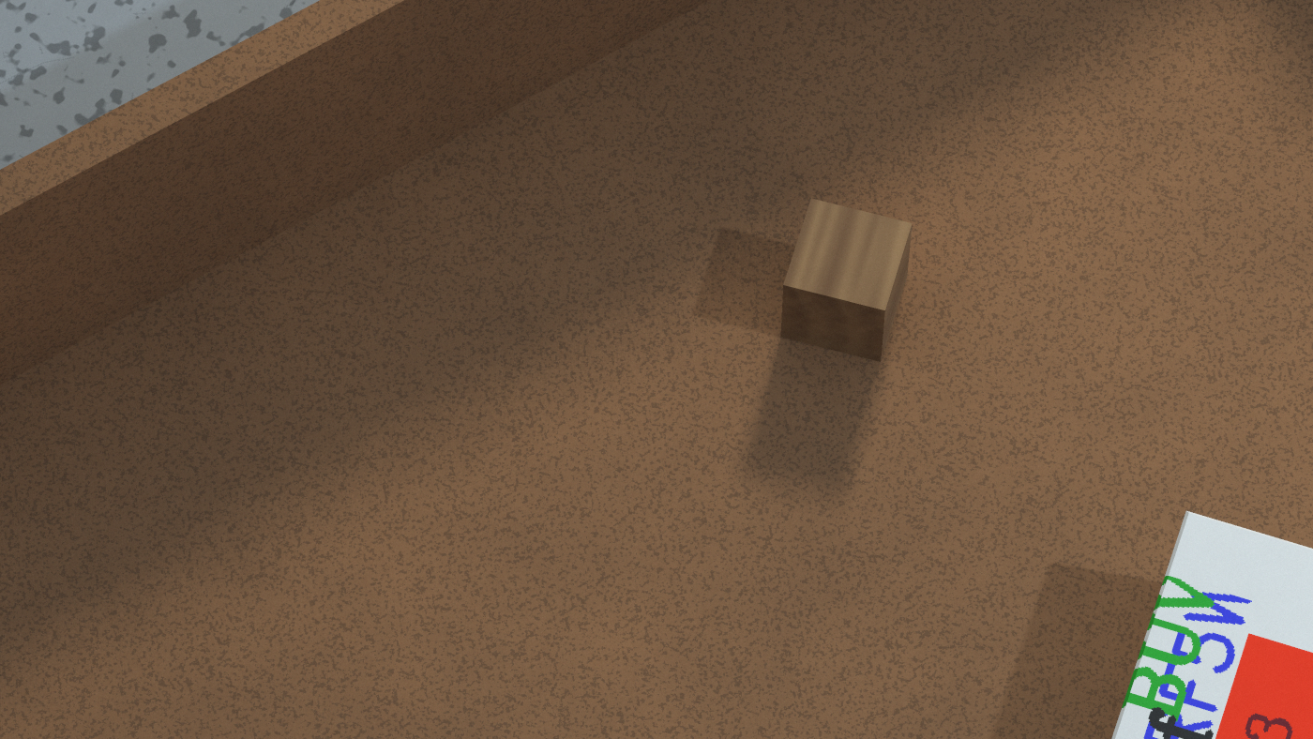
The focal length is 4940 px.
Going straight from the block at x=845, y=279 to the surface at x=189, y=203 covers 159 millimeters.
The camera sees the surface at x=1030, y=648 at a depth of 1168 millimeters.
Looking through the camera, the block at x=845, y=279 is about 1188 millimeters away.
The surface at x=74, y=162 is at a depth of 1149 millimeters.
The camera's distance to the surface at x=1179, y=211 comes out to 1227 millimeters.
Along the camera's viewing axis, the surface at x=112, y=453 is 1193 millimeters out.
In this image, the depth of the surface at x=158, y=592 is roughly 1175 millimeters.
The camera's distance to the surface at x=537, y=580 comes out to 1177 millimeters.
